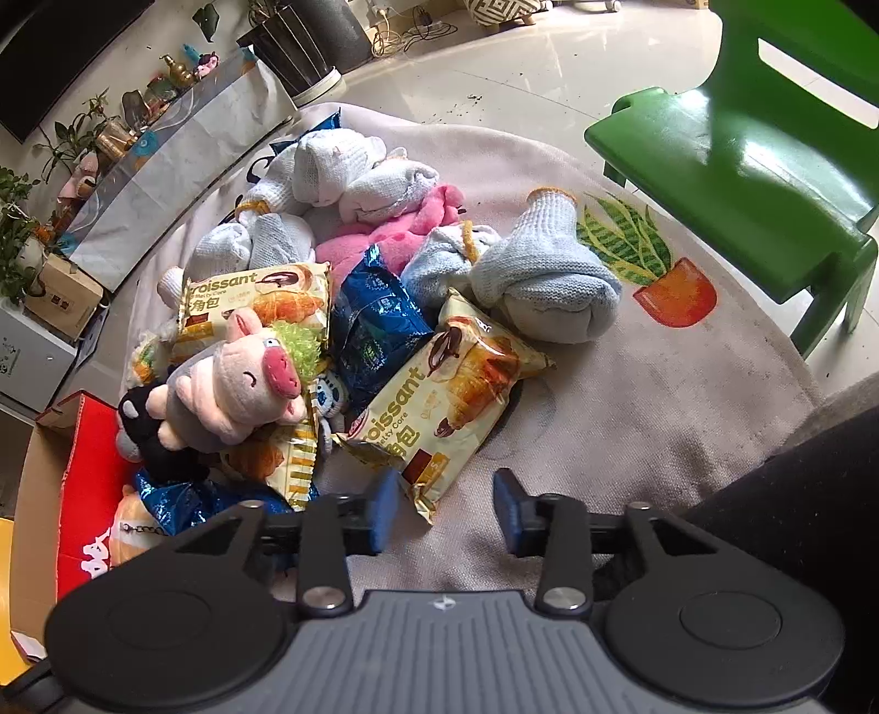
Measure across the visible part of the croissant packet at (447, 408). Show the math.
Physical size: about 6.1 cm
Edges: (398, 372), (485, 437)
Apparent size = sqrt((485 - 398)^2 + (437 - 372)^2) = 109 px
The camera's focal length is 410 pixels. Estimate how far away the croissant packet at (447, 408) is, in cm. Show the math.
Depth = focal length * physical size / apparent size = 410 * 6.1 / 109 = 22.9 cm
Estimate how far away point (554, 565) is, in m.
0.07
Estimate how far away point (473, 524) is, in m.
0.22
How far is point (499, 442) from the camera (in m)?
0.24
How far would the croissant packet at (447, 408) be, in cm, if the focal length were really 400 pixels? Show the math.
Depth = focal length * physical size / apparent size = 400 * 6.1 / 109 = 22.4 cm
